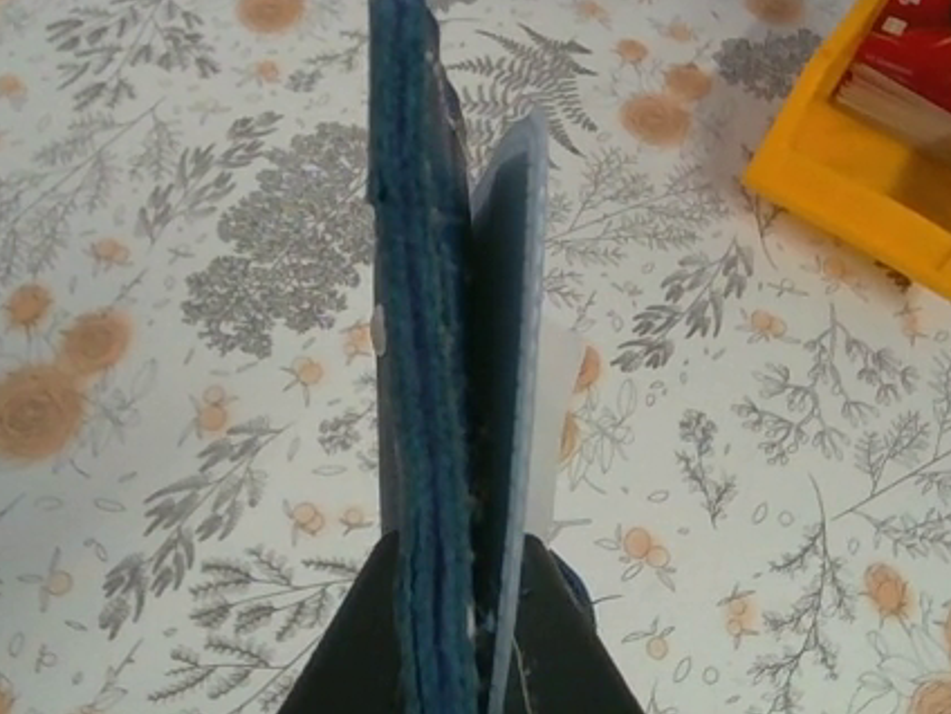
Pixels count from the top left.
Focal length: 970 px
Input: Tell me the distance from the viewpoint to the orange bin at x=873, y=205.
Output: Approximately 19.1 in.
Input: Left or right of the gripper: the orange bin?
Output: Right, as far as I can tell.
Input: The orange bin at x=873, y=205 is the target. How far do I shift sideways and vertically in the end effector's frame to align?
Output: Move 8.1 in right and 4.7 in down.
